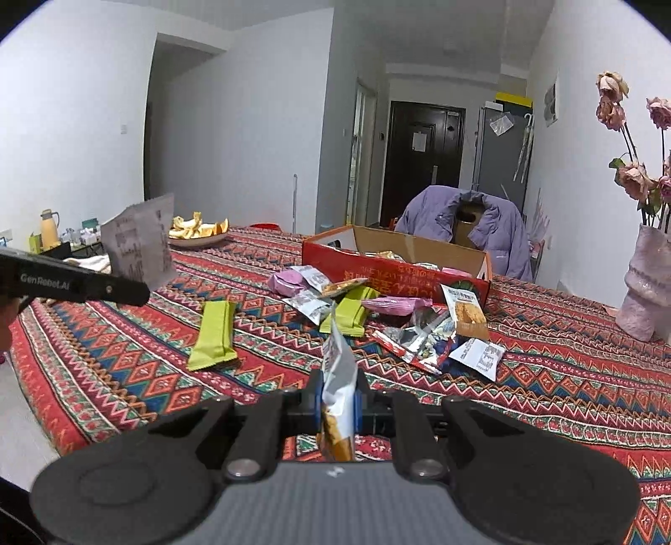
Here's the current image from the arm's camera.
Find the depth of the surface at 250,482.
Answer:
5.3 cm
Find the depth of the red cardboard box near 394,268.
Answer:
48.4 cm
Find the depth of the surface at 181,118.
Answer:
314.6 cm
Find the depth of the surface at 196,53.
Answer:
271.0 cm
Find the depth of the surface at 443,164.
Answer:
426.6 cm
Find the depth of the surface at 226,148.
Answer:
307.3 cm
